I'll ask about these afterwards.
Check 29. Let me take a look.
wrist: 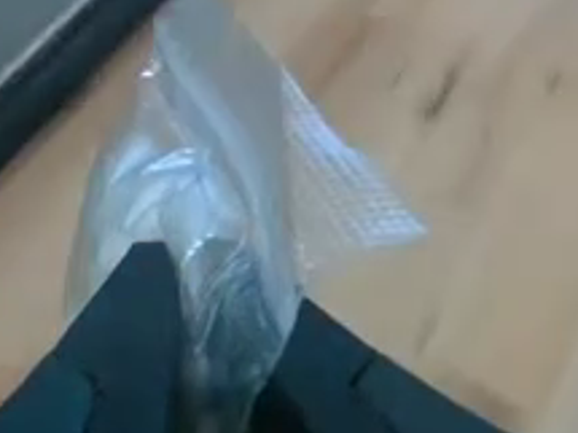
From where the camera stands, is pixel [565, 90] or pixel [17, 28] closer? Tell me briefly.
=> Pixel [565, 90], by the look of it.
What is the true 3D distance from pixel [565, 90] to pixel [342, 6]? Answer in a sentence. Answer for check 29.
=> They're about 10.6 cm apart.
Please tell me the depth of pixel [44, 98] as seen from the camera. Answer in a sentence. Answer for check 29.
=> I'd say 38.2 cm.
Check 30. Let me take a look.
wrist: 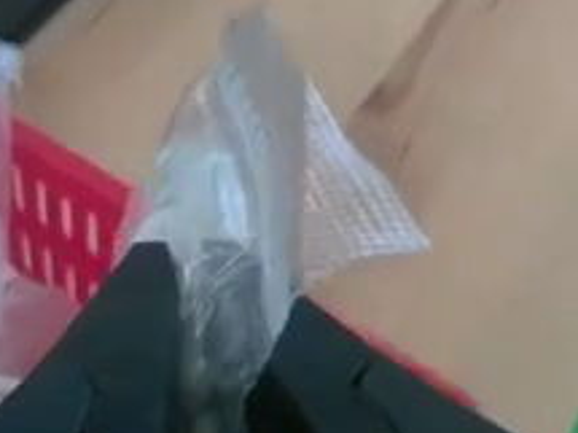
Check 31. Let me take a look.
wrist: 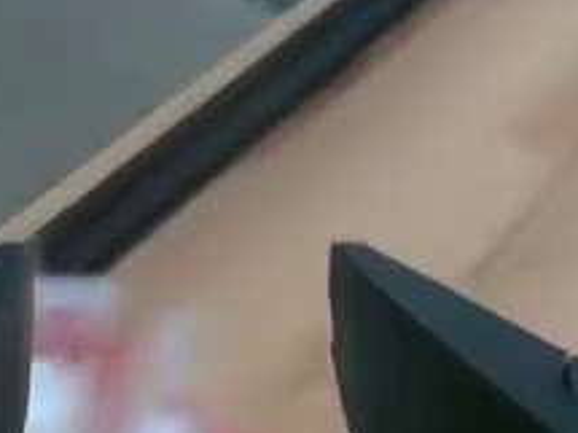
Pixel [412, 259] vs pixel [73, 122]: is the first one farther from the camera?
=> no
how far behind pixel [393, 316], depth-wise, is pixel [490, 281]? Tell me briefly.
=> Something like 23.1 cm.
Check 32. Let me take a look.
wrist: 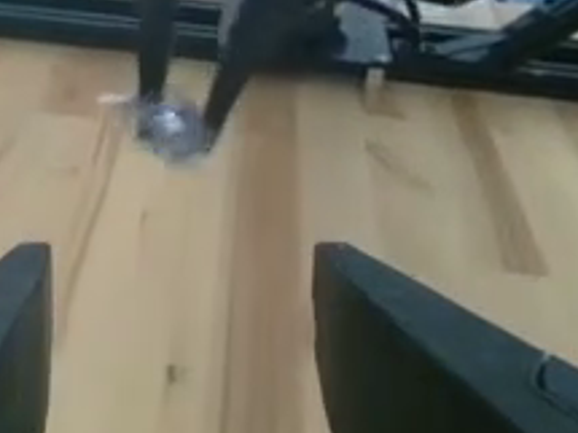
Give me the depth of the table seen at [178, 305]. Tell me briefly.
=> About 43.4 cm from the camera.
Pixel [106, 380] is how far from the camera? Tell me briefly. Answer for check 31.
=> Depth: 22.4 cm.
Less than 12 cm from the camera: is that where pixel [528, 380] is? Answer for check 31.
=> yes
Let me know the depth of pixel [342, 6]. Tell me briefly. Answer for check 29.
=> Roughly 41.4 cm from the viewpoint.
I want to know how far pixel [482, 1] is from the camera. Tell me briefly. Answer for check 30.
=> Maybe 27.6 cm.
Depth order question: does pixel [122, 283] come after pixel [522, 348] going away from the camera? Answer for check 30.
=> no
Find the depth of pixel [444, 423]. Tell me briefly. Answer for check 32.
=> Approximately 7.9 cm.
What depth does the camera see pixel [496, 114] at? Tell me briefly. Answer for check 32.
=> Approximately 64.8 cm.
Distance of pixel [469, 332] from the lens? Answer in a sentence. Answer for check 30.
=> It's 22.2 cm away.
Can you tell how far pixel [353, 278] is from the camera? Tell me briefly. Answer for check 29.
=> Close to 32.2 cm.
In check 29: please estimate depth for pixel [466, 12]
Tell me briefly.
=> About 40.2 cm.
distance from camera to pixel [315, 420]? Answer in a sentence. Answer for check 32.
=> The depth is 39.0 cm.
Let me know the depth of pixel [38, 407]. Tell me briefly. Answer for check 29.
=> 6.4 cm, roughly.
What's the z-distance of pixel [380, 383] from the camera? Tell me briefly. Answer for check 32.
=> Depth: 9.1 cm.
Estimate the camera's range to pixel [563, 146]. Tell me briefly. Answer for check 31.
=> Roughly 36.7 cm.
